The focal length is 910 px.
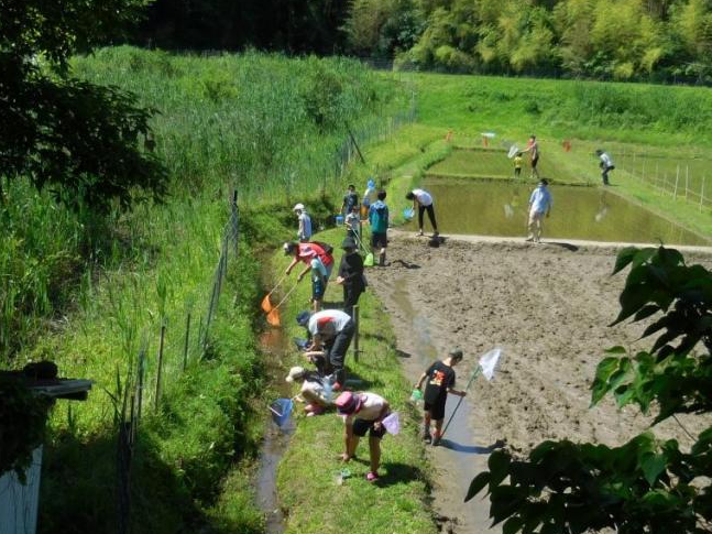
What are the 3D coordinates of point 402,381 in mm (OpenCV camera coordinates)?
(561, 1391, 11138)

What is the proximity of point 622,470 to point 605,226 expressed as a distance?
18554 millimetres

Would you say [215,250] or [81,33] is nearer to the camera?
[81,33]

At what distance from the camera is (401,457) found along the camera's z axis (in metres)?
9.07

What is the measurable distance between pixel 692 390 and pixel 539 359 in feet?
30.9

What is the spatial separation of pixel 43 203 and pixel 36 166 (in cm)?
685

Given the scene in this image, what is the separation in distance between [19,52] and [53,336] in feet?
16.9

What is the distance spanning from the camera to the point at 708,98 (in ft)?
140

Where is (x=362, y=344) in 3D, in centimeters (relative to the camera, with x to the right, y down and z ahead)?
(9, 102, 1209)

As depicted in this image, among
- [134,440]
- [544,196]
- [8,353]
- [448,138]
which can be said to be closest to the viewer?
[134,440]

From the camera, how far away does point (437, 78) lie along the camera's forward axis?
43.3 metres

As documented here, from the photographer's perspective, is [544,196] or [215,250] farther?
[544,196]

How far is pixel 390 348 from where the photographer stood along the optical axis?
12.2 meters

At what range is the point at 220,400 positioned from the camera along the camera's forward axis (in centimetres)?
963

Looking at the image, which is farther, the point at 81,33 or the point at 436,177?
the point at 436,177

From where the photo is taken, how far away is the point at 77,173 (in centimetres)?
639

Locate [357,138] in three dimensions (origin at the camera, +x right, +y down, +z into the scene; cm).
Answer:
(3, -376, 2658)

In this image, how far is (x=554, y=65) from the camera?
48.1 meters

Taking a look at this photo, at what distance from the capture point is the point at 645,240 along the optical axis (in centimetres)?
1946

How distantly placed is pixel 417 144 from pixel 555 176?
196 inches

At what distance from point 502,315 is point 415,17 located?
3892cm

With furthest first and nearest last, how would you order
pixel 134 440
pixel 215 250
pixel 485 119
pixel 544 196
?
1. pixel 485 119
2. pixel 544 196
3. pixel 215 250
4. pixel 134 440

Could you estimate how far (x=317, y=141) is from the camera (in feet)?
77.1
